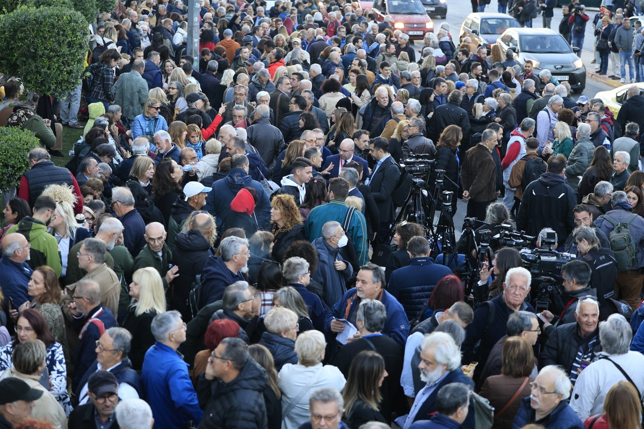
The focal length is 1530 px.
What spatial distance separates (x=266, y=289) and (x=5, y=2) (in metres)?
13.1

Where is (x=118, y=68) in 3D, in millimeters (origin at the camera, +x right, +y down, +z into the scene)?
(-3827, -2753, 28781)

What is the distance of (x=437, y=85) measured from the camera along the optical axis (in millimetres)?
28219

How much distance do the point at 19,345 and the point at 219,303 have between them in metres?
2.34

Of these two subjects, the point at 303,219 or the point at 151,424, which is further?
the point at 303,219

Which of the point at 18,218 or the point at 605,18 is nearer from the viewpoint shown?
the point at 18,218

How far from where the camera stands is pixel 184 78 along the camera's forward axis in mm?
26562

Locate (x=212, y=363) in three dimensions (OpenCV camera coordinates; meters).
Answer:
(-0.72, 0.98, 10.05)

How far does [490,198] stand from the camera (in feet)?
71.4

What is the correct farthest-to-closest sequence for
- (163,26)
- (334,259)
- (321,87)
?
(163,26)
(321,87)
(334,259)

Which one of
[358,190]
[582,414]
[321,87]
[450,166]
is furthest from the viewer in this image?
[321,87]

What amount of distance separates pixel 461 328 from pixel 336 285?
11.5ft

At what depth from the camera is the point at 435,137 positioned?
26.3m

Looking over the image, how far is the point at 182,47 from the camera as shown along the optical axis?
118ft

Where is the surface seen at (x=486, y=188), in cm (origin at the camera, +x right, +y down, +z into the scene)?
(233, -37, 2170)

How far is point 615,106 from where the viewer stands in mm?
34312

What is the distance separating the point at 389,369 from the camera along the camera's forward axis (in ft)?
38.4

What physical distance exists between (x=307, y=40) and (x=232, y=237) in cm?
2639

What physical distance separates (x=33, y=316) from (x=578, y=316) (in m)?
4.27

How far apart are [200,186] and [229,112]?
8.11 metres

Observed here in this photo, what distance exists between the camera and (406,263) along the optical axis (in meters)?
14.9

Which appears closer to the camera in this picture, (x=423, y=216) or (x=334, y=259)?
(x=334, y=259)

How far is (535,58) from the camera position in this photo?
42250 millimetres
